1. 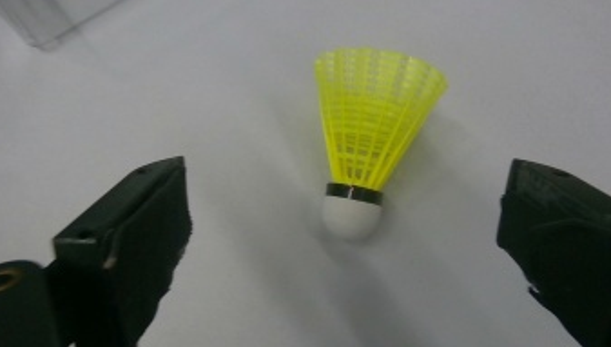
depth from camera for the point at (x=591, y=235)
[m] ~0.068 m
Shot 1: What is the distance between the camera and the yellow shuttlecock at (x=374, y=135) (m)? ~0.173 m
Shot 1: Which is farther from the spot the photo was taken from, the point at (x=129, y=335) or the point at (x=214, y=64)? the point at (x=214, y=64)
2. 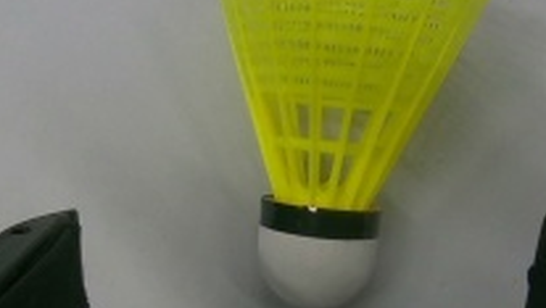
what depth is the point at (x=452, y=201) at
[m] ~0.146 m
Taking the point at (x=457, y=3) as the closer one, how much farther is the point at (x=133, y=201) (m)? ~0.039 m
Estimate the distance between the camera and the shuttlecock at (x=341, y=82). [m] ~0.113 m
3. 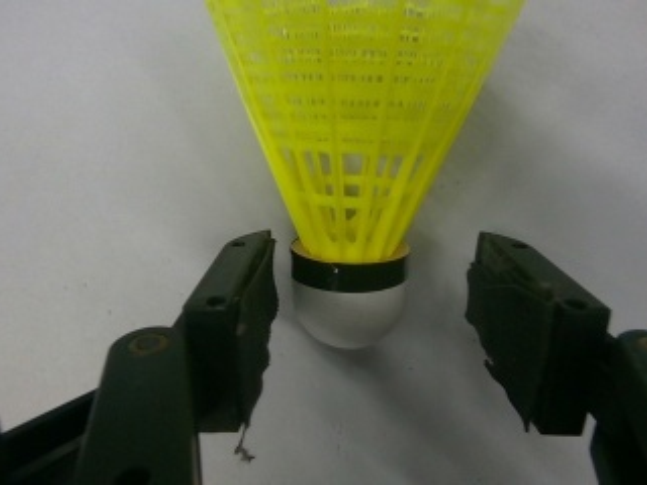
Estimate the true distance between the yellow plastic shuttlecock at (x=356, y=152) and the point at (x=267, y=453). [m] ~0.091 m
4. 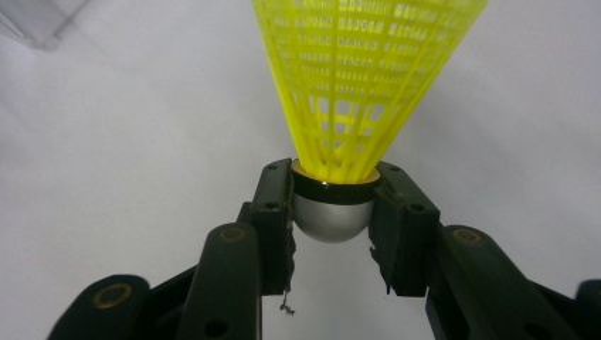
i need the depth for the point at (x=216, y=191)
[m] ~0.180 m
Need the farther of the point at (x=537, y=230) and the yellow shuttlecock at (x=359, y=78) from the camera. the point at (x=537, y=230)
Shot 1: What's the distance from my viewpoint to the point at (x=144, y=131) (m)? ~0.217 m
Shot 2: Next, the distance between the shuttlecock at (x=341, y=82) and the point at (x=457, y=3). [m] ~0.025 m
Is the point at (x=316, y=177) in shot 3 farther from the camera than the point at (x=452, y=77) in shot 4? nope
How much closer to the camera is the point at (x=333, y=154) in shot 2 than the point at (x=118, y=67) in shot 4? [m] 0.067 m
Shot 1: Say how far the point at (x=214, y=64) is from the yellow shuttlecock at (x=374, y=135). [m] ~0.114 m
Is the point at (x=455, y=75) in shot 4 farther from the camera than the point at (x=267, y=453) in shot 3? yep
